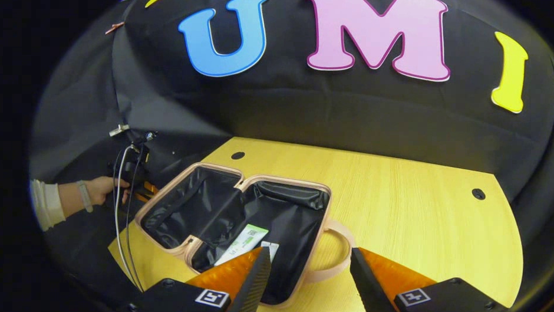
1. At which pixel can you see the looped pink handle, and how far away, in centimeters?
(334, 259), 30.9 cm
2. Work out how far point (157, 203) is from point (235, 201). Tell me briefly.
Straight line: 25.9 cm.
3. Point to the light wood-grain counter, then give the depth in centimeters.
(428, 217), 33.1 cm
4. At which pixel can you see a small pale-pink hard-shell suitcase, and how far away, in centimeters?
(234, 217), 40.9 cm
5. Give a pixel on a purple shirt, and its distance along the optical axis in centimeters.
This photo doesn't show any purple shirt.
